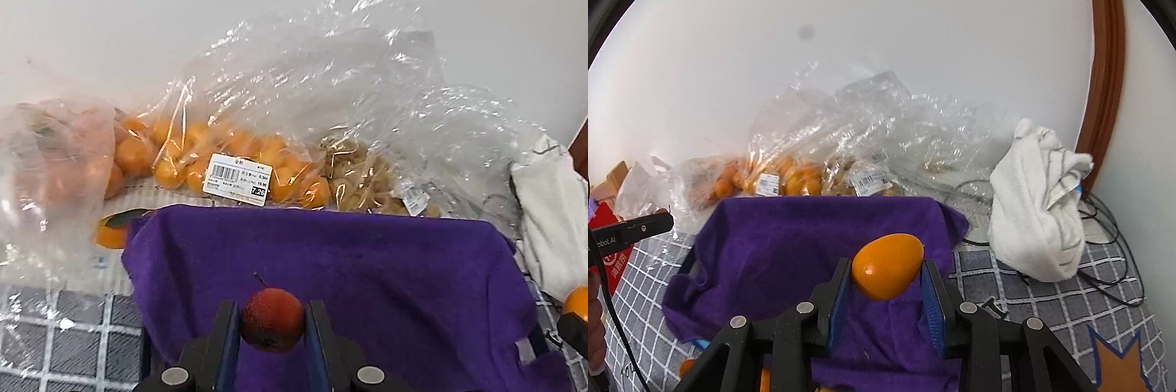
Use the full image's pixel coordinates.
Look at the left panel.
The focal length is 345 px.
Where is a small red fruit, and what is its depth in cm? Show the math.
Location: (272, 319)
Edge pixels: (271, 352), (275, 288)
Apparent span = sqrt((275 - 271)**2 + (352 - 288)**2) = 64 px
True span ~ 2.2 cm
Distance = focal length * true span / apparent span = 345 * 2.2 / 64 = 11.9 cm
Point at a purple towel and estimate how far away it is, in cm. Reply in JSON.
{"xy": [387, 283], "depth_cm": 27.7}
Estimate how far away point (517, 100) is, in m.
0.393
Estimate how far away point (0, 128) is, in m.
0.207
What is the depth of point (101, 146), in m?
0.259
